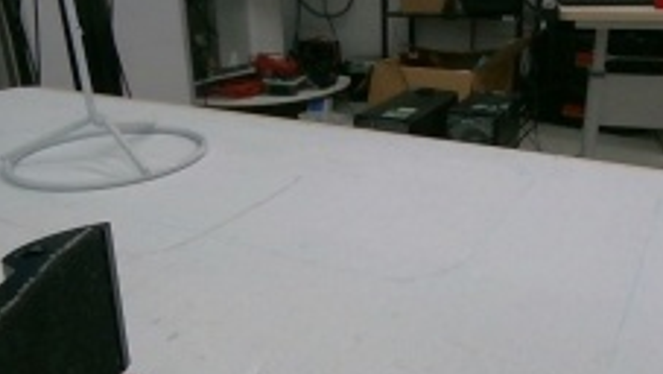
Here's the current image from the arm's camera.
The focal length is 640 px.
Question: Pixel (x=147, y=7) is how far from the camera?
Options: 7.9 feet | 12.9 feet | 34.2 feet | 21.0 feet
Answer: 7.9 feet

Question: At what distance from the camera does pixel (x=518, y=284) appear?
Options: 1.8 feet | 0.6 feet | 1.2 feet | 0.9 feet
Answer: 0.9 feet

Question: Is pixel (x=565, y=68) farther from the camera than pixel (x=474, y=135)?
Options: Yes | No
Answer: Yes

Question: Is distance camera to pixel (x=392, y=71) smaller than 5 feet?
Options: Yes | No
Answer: No

